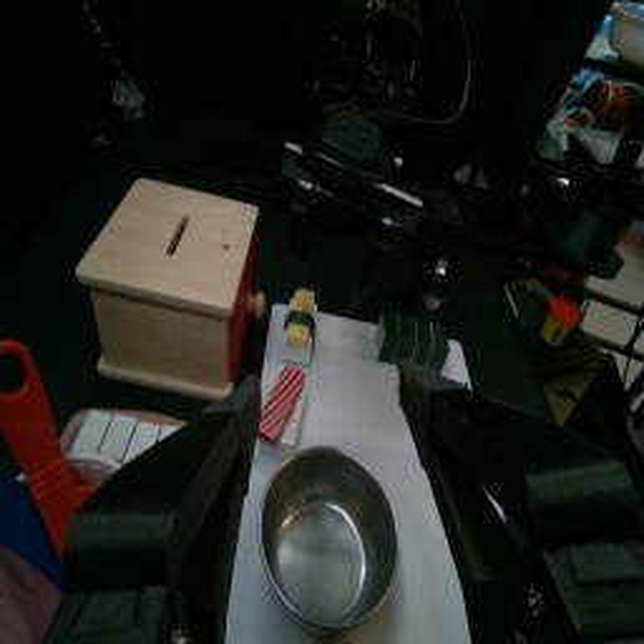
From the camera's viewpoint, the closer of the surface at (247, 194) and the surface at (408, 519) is the surface at (408, 519).
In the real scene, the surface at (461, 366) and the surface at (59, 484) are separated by 45.2 centimeters, point to point.
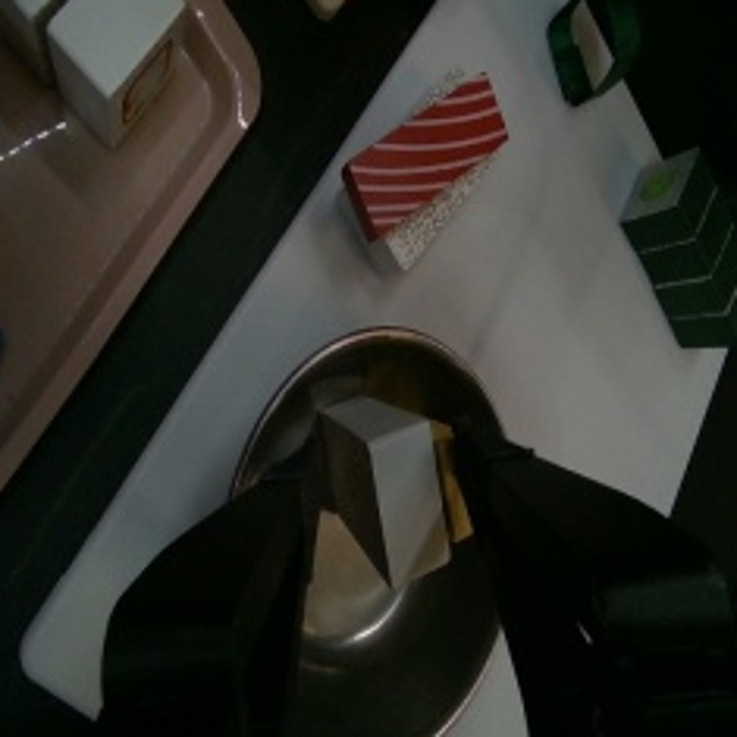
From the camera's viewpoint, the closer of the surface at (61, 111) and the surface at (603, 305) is the surface at (61, 111).
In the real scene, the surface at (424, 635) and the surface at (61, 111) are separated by 20.2 centimeters, point to point.
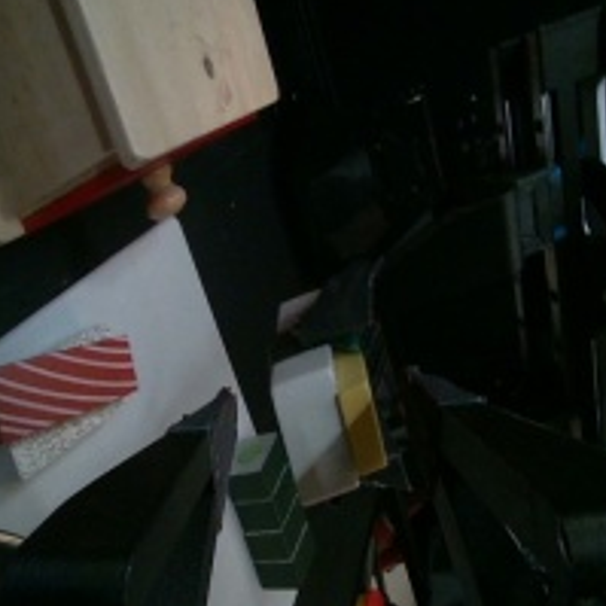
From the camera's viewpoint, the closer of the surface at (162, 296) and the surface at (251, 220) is the surface at (162, 296).
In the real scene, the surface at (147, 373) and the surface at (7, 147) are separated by 12.7 centimeters, point to point.
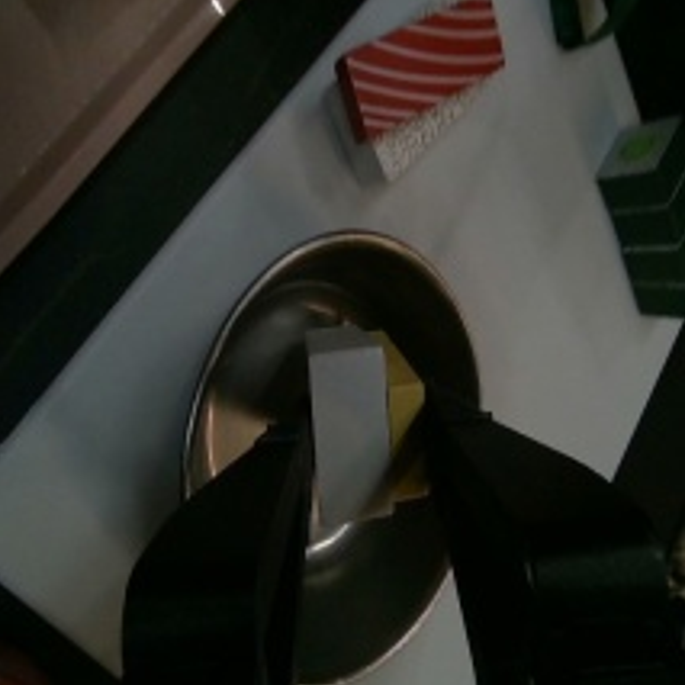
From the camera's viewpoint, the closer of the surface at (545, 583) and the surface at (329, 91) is the surface at (545, 583).
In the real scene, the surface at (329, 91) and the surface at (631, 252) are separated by 20.7 centimeters, point to point.
